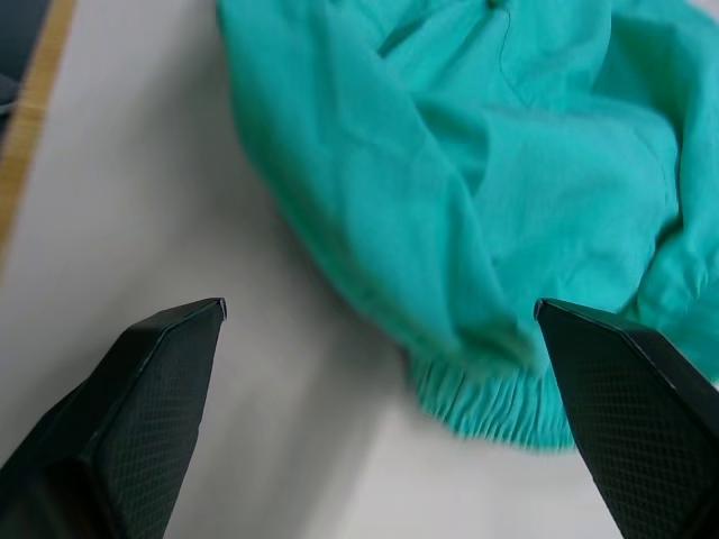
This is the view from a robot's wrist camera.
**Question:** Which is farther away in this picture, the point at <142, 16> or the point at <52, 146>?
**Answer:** point at <142, 16>

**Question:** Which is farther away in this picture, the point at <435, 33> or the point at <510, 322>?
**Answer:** point at <435, 33>

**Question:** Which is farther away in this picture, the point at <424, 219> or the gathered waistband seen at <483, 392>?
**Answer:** gathered waistband seen at <483, 392>

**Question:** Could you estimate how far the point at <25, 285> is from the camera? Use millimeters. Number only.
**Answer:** 103

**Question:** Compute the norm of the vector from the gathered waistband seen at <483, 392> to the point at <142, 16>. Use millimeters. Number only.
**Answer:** 162

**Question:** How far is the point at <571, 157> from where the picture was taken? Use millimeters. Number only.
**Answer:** 121

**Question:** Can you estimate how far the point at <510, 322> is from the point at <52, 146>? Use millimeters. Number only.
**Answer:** 129

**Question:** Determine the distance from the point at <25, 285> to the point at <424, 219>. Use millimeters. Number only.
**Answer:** 95

